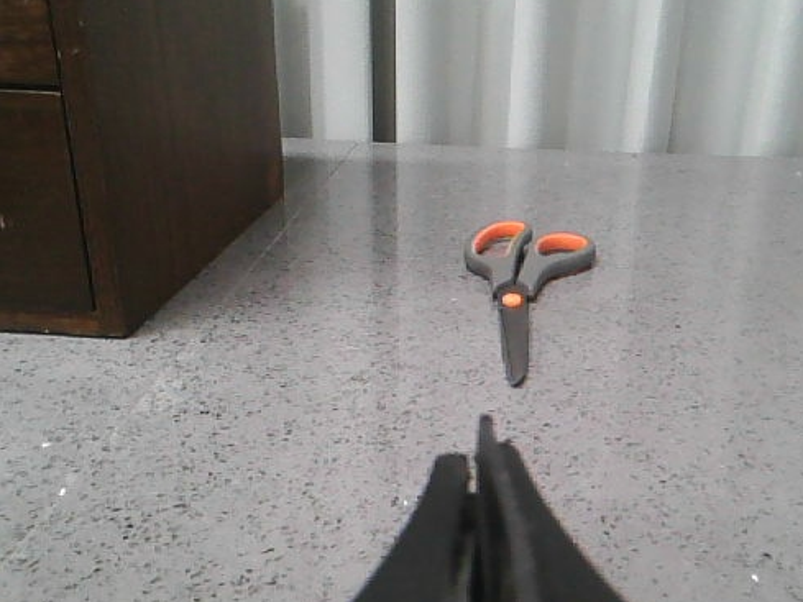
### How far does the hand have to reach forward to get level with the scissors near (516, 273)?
Roughly 13.5in.

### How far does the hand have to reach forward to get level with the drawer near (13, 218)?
Roughly 9.7in.

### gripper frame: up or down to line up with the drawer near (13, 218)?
Down.

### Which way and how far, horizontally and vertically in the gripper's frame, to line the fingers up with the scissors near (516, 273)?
Right 0.9in; down 3.3in.

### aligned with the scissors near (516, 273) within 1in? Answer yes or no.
No.

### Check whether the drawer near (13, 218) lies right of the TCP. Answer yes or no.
No.

